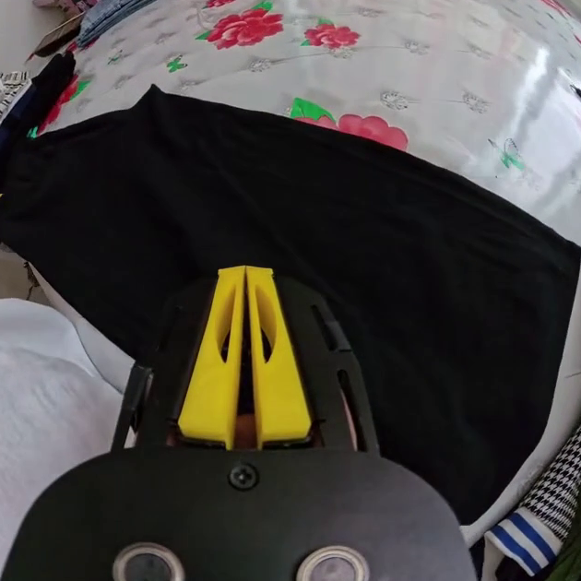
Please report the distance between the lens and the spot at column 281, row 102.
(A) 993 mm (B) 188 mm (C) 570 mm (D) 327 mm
D
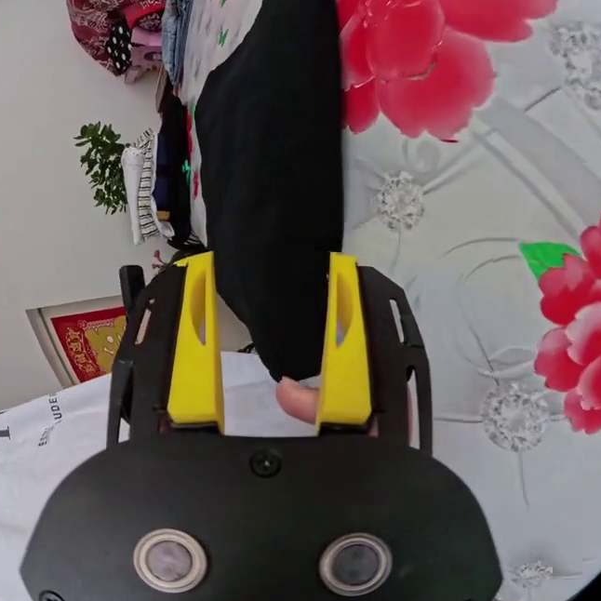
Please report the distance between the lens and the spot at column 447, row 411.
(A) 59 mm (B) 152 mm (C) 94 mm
B
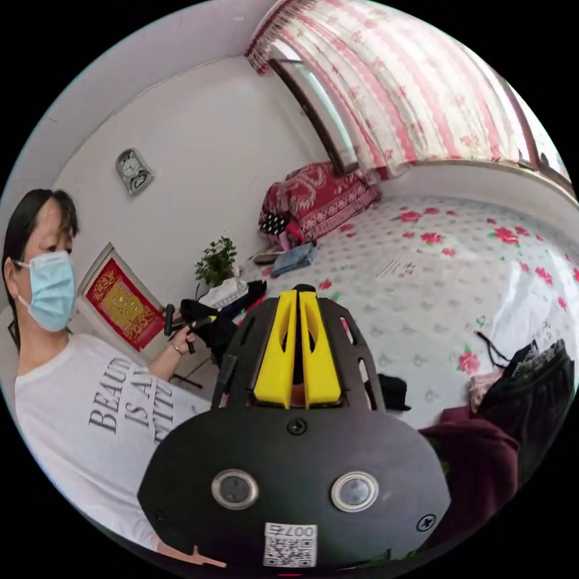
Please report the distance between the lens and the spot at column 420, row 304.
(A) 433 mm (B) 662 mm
B
